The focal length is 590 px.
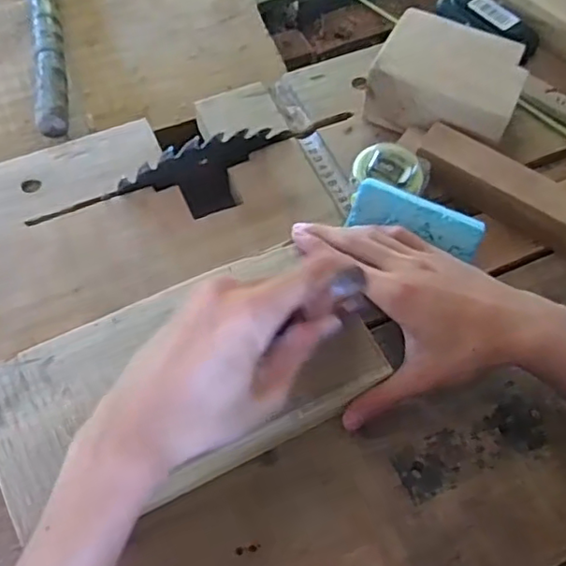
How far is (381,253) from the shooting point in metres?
0.42

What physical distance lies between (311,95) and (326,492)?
1.227 ft

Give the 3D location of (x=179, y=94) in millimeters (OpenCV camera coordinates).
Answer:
(-108, -195, 630)

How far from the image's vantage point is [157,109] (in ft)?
2.02

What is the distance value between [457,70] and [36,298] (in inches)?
15.80

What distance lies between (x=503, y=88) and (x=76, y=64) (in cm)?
43.1

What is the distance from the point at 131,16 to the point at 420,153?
0.38 m

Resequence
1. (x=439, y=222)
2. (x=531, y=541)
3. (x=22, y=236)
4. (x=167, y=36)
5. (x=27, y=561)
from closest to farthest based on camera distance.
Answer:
1. (x=27, y=561)
2. (x=531, y=541)
3. (x=439, y=222)
4. (x=22, y=236)
5. (x=167, y=36)

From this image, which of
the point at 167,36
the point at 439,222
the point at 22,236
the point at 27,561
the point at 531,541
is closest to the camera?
the point at 27,561

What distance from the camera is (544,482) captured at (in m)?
0.41

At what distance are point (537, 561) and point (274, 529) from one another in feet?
0.58

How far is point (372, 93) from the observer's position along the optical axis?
536 mm

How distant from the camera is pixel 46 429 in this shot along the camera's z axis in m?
0.38

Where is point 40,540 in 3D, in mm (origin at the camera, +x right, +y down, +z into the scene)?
(-119, 127, 286)

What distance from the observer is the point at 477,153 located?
0.50 meters

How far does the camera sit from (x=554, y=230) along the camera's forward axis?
0.48 m

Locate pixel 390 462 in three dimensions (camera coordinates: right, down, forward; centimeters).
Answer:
(7.7, 12.9, 41.4)

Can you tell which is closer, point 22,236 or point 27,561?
point 27,561

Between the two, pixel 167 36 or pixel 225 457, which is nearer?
pixel 225 457

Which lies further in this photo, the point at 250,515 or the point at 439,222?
the point at 439,222

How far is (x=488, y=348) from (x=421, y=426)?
0.273ft

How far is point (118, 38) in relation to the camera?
2.167ft

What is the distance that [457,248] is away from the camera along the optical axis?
446 millimetres
